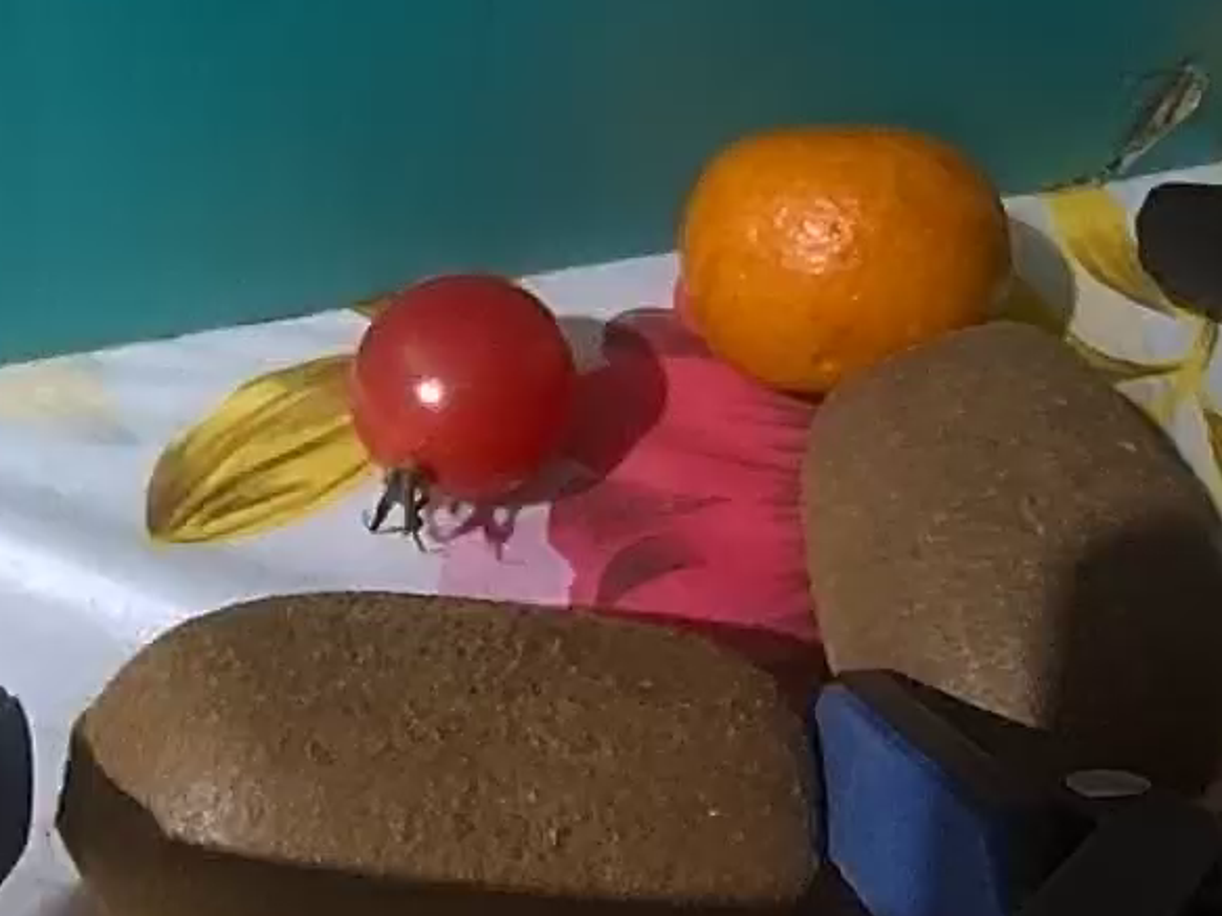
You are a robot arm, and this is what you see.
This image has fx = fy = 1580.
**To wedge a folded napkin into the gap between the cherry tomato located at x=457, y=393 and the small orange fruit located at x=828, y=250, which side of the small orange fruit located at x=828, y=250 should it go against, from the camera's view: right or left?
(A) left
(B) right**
(A)

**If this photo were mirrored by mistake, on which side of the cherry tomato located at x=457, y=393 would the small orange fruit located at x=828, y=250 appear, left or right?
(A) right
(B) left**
(B)

